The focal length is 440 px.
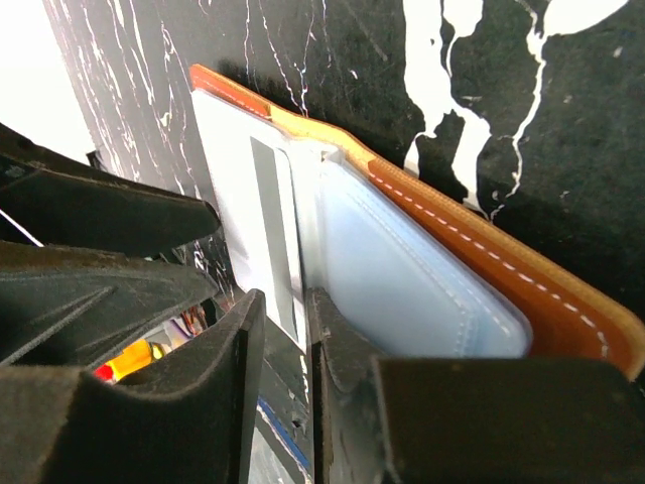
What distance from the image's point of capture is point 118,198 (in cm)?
17.6

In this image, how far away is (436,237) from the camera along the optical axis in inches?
3.15

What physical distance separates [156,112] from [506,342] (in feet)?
0.774

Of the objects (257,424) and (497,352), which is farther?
(257,424)

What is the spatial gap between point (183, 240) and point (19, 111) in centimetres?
49.6

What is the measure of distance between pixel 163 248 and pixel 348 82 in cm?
13.0

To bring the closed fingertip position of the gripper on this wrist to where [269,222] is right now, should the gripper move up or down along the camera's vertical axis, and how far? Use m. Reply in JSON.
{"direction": "up", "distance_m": 0.026}

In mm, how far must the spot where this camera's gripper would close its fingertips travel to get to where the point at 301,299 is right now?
6

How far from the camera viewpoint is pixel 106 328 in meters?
0.161

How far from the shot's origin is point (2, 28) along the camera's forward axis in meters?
0.488

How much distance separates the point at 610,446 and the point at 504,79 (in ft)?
0.185

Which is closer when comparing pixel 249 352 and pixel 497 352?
pixel 497 352

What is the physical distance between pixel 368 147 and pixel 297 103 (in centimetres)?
3.2

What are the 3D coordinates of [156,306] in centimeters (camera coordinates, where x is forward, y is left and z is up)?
(15.9, 6.2, -2.4)

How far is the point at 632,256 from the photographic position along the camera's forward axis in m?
0.064

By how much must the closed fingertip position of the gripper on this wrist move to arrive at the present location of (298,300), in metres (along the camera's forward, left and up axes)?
(0.003, -0.005, -0.001)

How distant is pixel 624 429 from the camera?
3.2cm

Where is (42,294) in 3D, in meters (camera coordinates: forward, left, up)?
(0.145, 0.096, -0.018)

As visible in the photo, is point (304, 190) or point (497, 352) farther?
point (304, 190)

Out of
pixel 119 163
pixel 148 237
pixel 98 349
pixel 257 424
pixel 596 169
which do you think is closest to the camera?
pixel 596 169

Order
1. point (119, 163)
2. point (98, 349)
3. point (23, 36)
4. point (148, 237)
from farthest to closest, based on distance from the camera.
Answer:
1. point (23, 36)
2. point (119, 163)
3. point (148, 237)
4. point (98, 349)

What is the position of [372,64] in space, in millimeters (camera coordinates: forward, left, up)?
(92, -10, 37)

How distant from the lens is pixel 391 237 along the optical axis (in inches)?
3.42

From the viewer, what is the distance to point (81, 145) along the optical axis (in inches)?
23.55

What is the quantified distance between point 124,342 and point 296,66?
0.389 ft

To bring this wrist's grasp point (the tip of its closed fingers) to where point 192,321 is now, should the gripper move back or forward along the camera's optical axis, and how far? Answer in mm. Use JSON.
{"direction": "forward", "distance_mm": 231}

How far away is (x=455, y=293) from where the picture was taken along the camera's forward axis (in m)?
0.075
